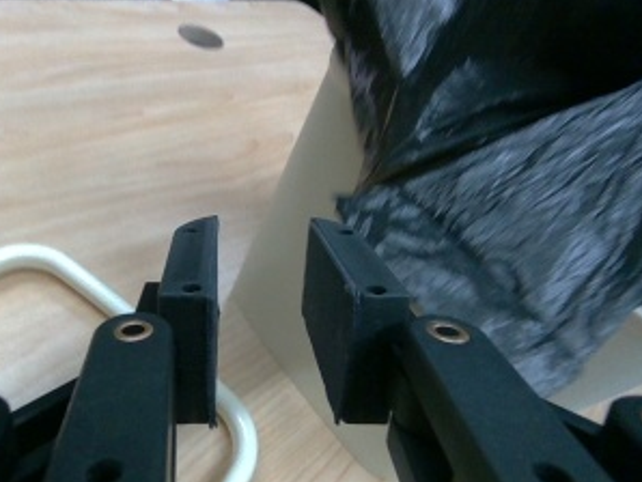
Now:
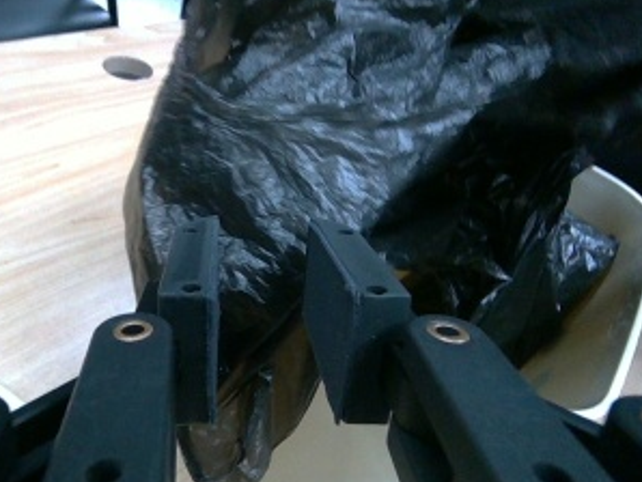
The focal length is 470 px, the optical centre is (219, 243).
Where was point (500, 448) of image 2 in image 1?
on the gripper
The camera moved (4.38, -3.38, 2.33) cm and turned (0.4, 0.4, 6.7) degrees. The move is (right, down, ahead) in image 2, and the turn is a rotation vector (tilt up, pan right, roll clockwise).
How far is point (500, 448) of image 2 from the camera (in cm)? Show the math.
In image 1: it moves with the camera, so can't triangulate
Depth by eye: about 5.0 cm
